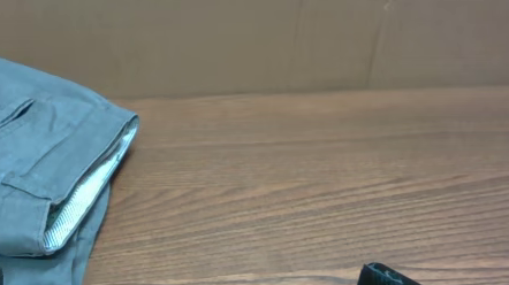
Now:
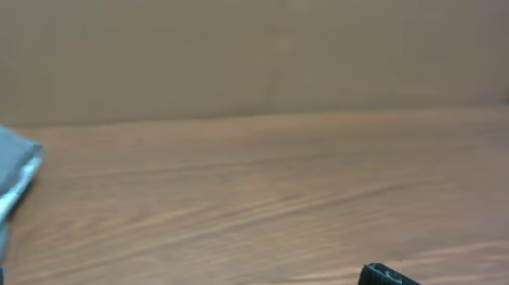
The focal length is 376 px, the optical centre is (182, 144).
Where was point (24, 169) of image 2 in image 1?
[123, 138]
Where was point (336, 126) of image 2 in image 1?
[455, 102]
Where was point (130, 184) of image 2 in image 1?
[224, 157]
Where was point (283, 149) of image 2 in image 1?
[391, 126]
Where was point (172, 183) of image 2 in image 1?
[267, 157]
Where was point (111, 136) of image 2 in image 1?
[203, 109]
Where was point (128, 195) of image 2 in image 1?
[222, 168]
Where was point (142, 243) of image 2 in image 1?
[238, 215]
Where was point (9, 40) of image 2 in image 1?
[108, 14]
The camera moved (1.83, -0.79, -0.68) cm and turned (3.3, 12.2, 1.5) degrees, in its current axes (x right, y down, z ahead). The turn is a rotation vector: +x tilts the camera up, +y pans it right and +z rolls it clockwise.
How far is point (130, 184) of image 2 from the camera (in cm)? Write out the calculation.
Match in image 1: (224, 157)
Lens distortion: small
Corrected for the turn = (224, 157) rotated by (-3.3, -12.2, -1.5) degrees = (144, 179)
Shift in x = 144 - 130 = 14 px
Pixels from centre = 144 - 182 = -38 px
Depth = (focal length · move right - pixels from centre · move ahead) / shift = (376 · 1.83 - (-38) · (-0.68)) / 14 = (688.08 - 25.84) / 14 = 662.24 / 14 = 47.3 cm
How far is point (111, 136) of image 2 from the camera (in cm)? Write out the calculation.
Match in image 1: (203, 109)
Lens distortion: small
Corrected for the turn = (203, 109) rotated by (-3.3, -12.2, -1.5) degrees = (122, 131)
Shift in x = 122 - 111 = 11 px
Pixels from centre = 122 - 182 = -60 px
Depth = (focal length · move right - pixels from centre · move ahead) / shift = (376 · 1.83 - (-60) · (-0.68)) / 11 = (688.08 - 40.8) / 11 = 647.28 / 11 = 58.8 cm
